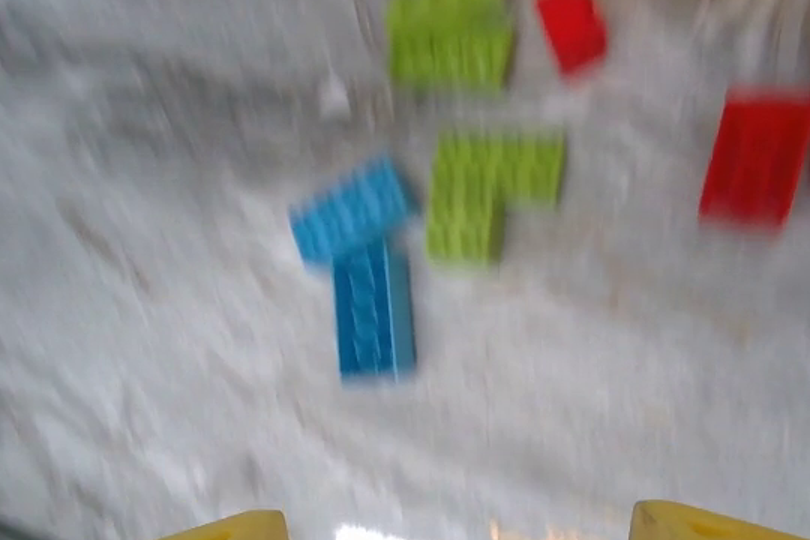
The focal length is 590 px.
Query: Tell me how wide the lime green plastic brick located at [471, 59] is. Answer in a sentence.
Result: The real-world width of the lime green plastic brick located at [471, 59] is close to 0.026m.
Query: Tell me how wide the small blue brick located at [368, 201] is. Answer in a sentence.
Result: The real-world width of the small blue brick located at [368, 201] is close to 0.036m.
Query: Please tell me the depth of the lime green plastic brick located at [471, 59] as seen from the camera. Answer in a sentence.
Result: The distance between the camera and the lime green plastic brick located at [471, 59] comes out to 0.286m.
